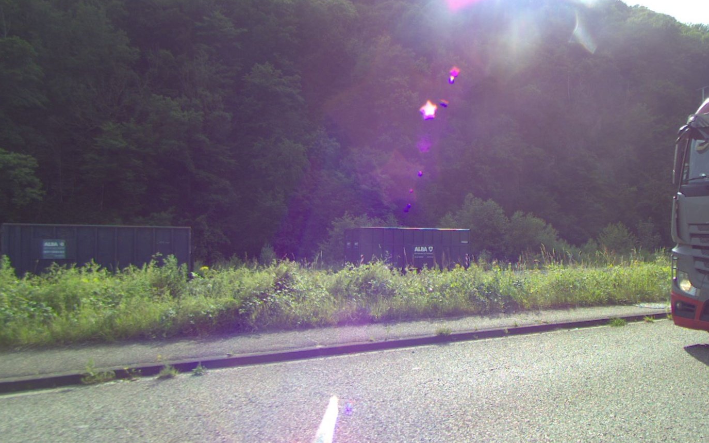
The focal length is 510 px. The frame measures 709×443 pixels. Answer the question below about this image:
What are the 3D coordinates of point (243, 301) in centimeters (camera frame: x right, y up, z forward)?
(-157, -109, 733)

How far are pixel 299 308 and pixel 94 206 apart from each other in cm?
7148

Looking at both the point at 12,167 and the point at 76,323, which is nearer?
the point at 76,323

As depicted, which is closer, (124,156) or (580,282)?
(580,282)

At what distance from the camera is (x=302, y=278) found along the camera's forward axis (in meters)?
8.97

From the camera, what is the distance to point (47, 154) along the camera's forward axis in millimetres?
73376

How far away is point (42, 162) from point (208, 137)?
21.5 metres

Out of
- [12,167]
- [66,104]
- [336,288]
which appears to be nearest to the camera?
[336,288]

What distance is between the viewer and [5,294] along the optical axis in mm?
7201

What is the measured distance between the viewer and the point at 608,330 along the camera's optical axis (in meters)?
7.37

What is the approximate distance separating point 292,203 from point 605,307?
70.3 meters

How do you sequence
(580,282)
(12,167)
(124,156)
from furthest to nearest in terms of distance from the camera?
(124,156) > (12,167) > (580,282)

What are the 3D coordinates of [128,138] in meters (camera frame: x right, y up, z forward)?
(-29.47, 10.45, 69.77)

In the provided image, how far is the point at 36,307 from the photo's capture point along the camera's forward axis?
6.60 m

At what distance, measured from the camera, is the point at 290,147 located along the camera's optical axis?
3163 inches

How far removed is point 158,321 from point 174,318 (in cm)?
19

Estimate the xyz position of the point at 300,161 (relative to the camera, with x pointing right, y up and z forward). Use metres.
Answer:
(-8.25, 8.96, 79.93)

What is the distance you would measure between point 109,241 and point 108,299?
55.6ft

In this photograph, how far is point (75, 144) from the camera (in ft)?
247

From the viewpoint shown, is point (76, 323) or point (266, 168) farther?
point (266, 168)

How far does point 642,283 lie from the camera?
1139 centimetres

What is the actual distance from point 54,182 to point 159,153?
13.2 m

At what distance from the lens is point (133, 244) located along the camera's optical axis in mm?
23298
